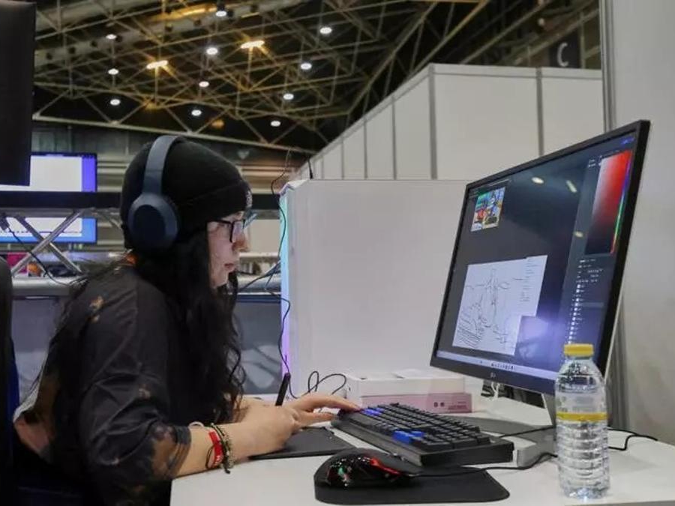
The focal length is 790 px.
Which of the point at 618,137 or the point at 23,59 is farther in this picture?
the point at 23,59

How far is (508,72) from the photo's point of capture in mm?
2983

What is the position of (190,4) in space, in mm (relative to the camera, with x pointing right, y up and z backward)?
(-1458, 2468, -7780)

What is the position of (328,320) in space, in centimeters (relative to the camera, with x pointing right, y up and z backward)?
(-2, -16, -180)

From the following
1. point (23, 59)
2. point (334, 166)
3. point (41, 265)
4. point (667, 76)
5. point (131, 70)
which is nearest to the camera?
point (667, 76)

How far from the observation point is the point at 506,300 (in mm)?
1321

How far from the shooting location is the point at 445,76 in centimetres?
286

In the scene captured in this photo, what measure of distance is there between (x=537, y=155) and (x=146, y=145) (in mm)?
2023

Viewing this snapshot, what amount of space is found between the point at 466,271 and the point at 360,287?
1.19 ft

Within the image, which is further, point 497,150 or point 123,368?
point 497,150

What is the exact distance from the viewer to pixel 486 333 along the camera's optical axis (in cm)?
137

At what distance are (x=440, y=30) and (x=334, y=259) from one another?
23.5 ft

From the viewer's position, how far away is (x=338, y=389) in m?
1.68

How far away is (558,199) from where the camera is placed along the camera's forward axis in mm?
1223

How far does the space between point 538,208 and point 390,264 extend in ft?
1.99

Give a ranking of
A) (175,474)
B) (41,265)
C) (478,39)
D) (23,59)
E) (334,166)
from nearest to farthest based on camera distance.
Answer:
(175,474)
(23,59)
(41,265)
(334,166)
(478,39)

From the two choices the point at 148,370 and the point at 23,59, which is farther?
the point at 23,59

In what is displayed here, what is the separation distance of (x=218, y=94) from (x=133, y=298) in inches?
407

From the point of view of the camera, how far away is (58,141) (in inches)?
473

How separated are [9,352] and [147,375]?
0.76 feet

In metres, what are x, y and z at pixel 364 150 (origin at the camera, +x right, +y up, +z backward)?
(0.13, 0.50, -3.82)

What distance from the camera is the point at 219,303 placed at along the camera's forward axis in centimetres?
127

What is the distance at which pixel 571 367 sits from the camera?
1.00 meters
